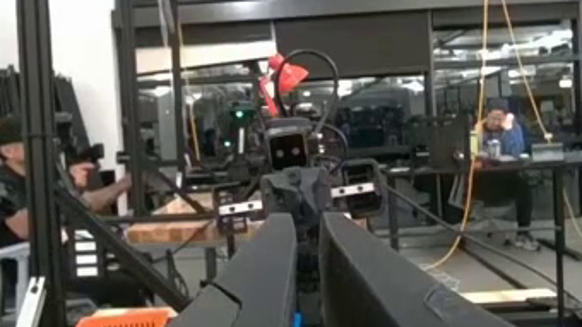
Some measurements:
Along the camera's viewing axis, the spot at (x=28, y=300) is 0.76 m out.
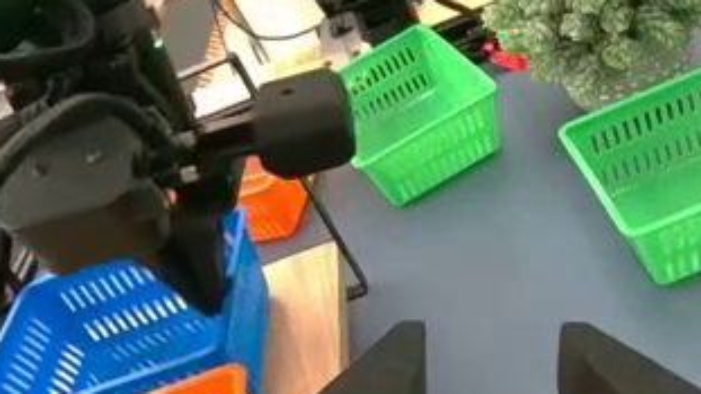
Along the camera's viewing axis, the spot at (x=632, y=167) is 0.44 m out.
